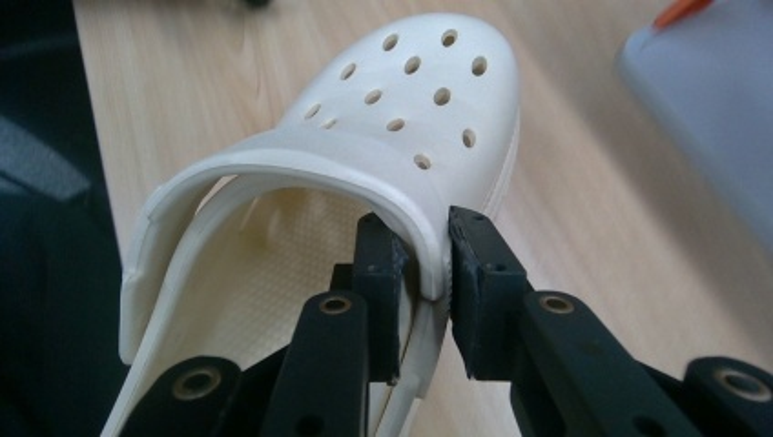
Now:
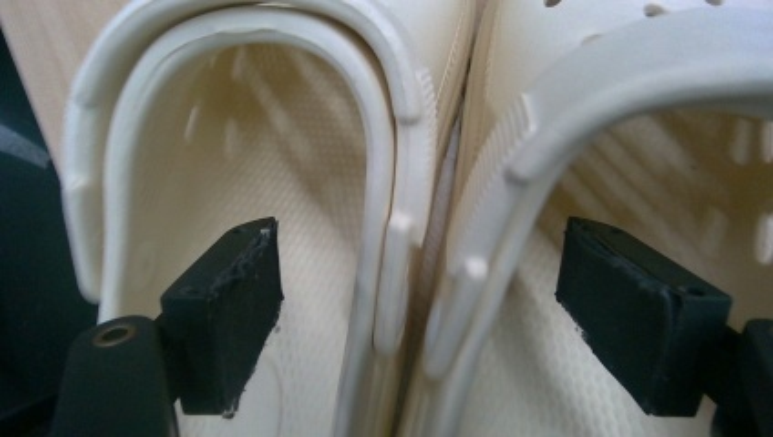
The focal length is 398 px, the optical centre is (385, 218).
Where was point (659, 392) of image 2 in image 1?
on the gripper
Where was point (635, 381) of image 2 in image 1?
on the gripper
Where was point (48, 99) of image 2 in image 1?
[124, 190]
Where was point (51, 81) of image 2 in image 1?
[130, 174]
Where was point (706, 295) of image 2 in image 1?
on the gripper
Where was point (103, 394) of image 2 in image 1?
on the gripper
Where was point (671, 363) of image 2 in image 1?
on the gripper
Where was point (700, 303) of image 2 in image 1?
on the gripper
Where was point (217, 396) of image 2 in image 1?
on the gripper
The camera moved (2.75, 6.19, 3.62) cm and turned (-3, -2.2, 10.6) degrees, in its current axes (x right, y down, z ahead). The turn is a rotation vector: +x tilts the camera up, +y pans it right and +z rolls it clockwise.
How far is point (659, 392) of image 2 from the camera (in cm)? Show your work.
In image 1: it moves with the camera, so can't triangulate
Depth ≈ 6.7 cm
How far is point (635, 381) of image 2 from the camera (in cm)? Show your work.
In image 1: it moves with the camera, so can't triangulate
Depth ≈ 7.2 cm
